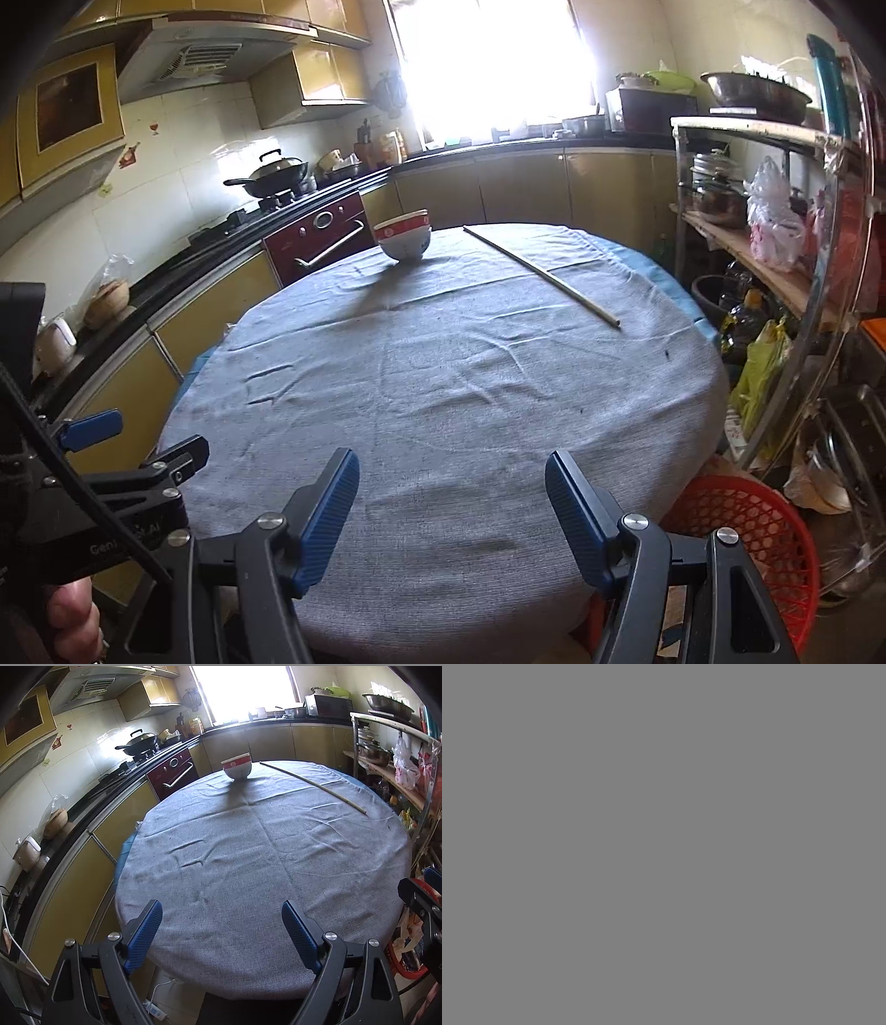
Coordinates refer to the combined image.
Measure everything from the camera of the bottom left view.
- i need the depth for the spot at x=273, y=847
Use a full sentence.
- The distance between the lens and the spot at x=273, y=847 is 33.2 cm.
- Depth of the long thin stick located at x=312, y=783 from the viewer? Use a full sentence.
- The camera sees the long thin stick located at x=312, y=783 at a depth of 46.6 cm.
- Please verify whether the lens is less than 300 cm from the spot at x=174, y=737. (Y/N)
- Y
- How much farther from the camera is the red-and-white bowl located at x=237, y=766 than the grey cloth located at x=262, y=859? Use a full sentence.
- The range offset of the red-and-white bowl located at x=237, y=766 beyond the grey cloth located at x=262, y=859 is 22.6 cm.
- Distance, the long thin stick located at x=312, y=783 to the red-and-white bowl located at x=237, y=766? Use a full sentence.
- A string stretched from the long thin stick located at x=312, y=783 to the red-and-white bowl located at x=237, y=766 would measure 26.9 cm.
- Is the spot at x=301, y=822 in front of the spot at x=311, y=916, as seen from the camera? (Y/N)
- N
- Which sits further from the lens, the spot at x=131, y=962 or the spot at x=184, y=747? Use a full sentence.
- Ranking the spot at x=184, y=747 and the spot at x=131, y=962 by depth, the farther comes out as the spot at x=184, y=747.
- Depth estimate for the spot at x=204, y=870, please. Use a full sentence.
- The z-distance from the camera to the spot at x=204, y=870 is 34.2 cm.
